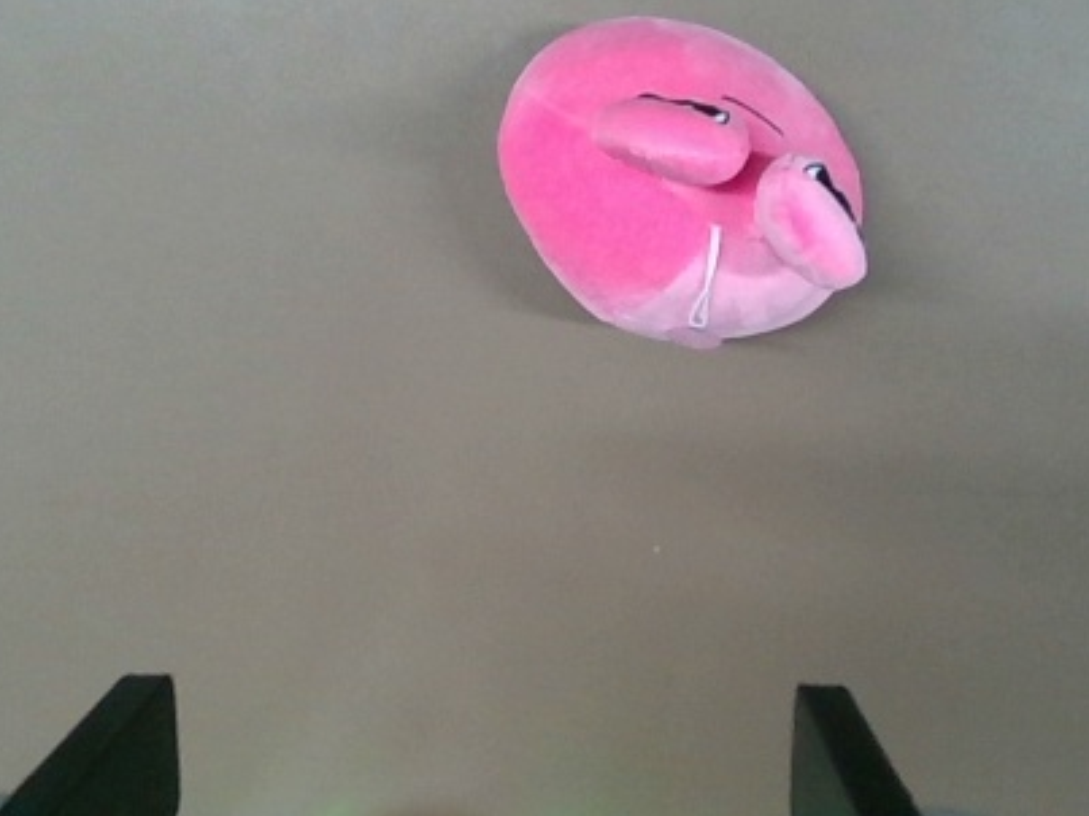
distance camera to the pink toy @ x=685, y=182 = 17.2 inches
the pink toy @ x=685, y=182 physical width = 6.0 inches
